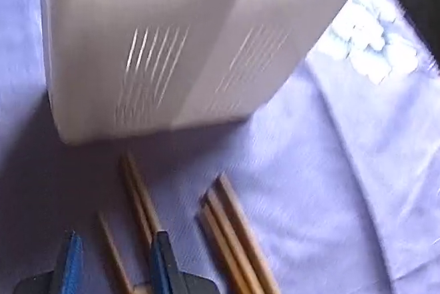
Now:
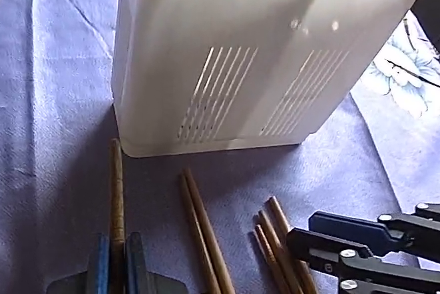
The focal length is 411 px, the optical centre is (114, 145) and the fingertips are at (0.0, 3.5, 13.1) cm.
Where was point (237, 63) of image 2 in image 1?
[168, 44]
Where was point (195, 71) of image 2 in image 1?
[122, 56]
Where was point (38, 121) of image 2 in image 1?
out of view
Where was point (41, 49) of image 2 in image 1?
out of view
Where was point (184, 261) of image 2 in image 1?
[129, 250]
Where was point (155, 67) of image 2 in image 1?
[76, 56]
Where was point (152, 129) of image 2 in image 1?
[84, 116]
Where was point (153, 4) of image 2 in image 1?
out of view
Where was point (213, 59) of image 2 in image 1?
[139, 42]
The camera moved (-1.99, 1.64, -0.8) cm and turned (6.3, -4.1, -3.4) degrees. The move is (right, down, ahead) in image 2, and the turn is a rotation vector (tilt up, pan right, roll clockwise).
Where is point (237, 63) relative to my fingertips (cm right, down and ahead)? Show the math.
Same point in image 1: (168, 44)
Lens distortion: too large to triangulate
Estimated depth ≈ 18.0 cm
Right of the camera ≈ 5.7 cm
Down from the camera ≈ -3.8 cm
From the fingertips = (right, down, depth) - fingertips = (5.7, -3.8, 18.0) - (0.0, 3.5, 13.1) = (5.7, -7.3, 4.9) cm
Would the fingertips close on that exact spot? no
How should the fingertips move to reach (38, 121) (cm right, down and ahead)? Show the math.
Same point in image 1: out of view, so can't triangulate
Estimated depth ≈ 25.6 cm
Right of the camera = (x - centre x) · depth / focal length = (38 - 114) · 25.6 / 411 = -4.7 cm
Down from the camera = (y - centre y) · depth / focal length = (121 - 145) · 25.6 / 411 = -1.5 cm
From the fingertips = (right, down, depth) - fingertips = (-4.7, -1.5, 25.6) - (0.0, 3.5, 13.1) = (-4.7, -5.0, 12.5) cm
Would the fingertips close on that exact spot? no
